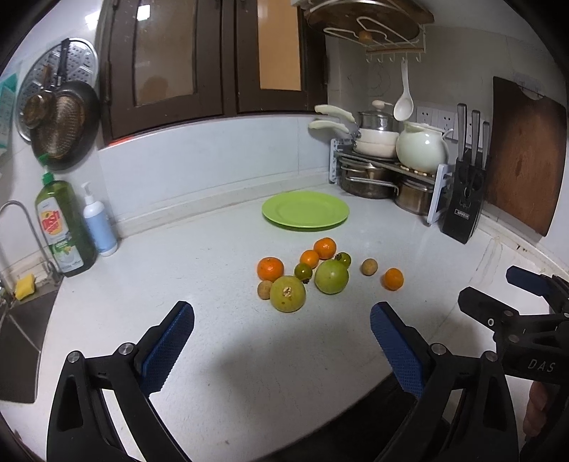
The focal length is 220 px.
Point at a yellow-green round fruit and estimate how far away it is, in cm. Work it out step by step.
Position in the image: (287, 291)
Opposite edges: (287, 275), (287, 312)
Size in pixels = 312 - 275 = 37 px
Real size ≈ 4.8 cm
Distance from the camera = focal length · real size / size in pixels = 220 · 4.8 / 37 = 28.5 cm
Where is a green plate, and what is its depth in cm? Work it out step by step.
Position in the image: (295, 209)
Opposite edges: (261, 209), (349, 209)
Size in pixels = 349 - 261 = 88 px
Real size ≈ 21.7 cm
Distance from the camera = focal length · real size / size in pixels = 220 · 21.7 / 88 = 54.2 cm
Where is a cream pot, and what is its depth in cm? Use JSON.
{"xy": [421, 148], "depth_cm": 42.4}
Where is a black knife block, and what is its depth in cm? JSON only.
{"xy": [465, 207], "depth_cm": 38.8}
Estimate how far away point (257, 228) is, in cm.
49.1
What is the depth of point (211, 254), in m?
0.41
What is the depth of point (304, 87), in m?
0.63
